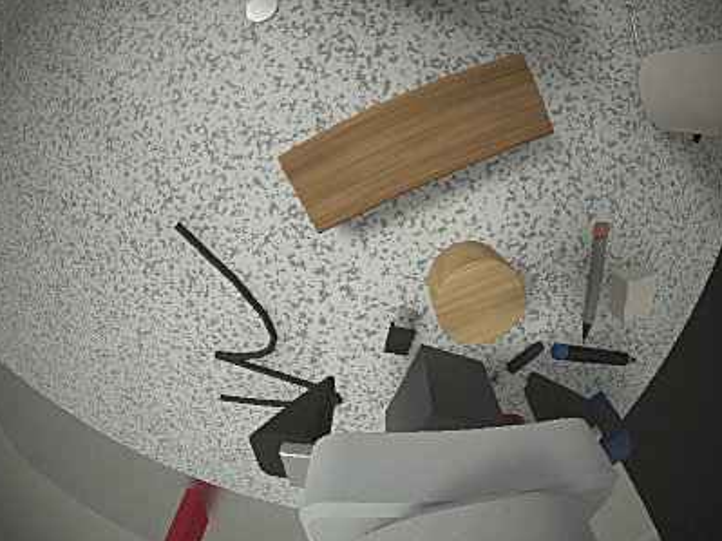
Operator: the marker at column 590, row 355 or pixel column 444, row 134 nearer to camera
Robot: pixel column 444, row 134
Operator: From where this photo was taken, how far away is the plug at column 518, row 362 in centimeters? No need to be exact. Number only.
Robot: 19
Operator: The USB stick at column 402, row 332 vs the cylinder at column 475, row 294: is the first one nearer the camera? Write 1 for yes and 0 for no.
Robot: 0
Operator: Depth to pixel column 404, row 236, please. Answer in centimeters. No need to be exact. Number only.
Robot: 18
